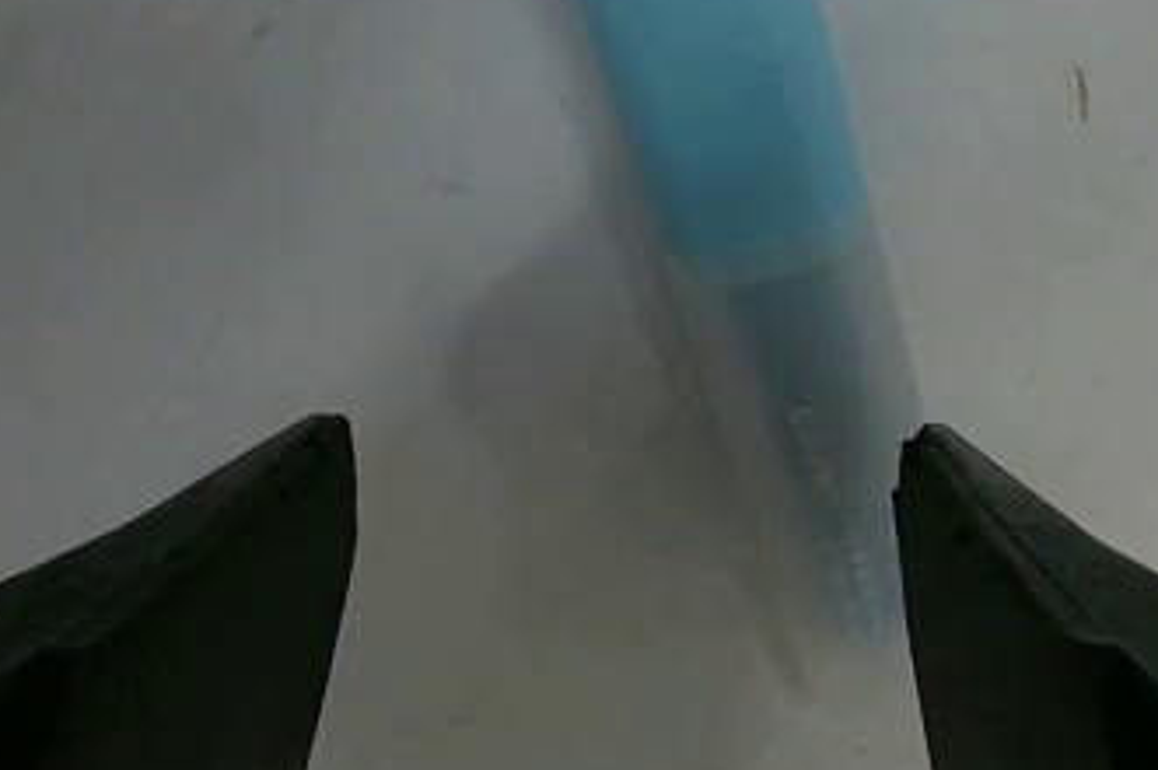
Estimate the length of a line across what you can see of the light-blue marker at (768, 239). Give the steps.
Physical span: about 2.4 cm
Edges: (673, 267), (868, 211)
Span in the image = sqrt((868 - 673)^2 + (267 - 211)^2) = 203 px
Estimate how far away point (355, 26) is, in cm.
15.2
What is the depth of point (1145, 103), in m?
0.158
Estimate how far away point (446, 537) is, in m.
0.180
